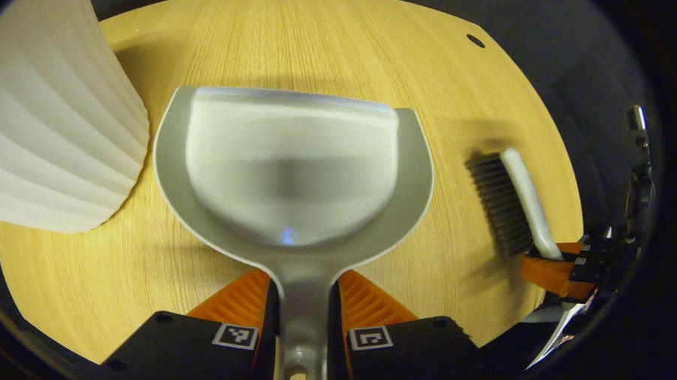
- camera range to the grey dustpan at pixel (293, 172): 15.4 centimeters
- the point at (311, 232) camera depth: 14.8 centimeters
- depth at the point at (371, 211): 16.2 centimeters
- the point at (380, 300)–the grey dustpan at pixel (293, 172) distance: 10.3 centimeters
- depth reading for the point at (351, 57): 20.8 centimeters
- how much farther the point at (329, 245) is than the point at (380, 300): 4.5 centimeters
